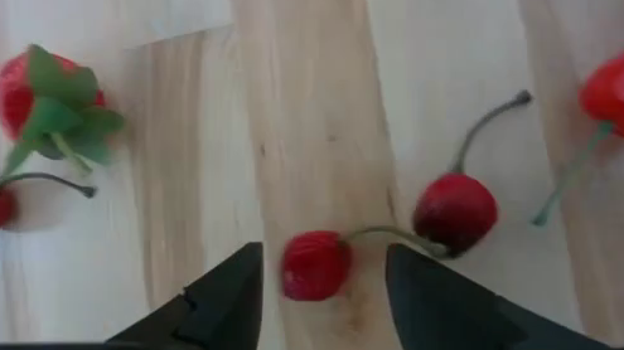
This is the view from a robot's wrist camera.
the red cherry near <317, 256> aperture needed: 2.0 cm
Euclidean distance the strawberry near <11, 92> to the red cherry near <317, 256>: 10.0 cm
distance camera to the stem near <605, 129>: 10.7 cm
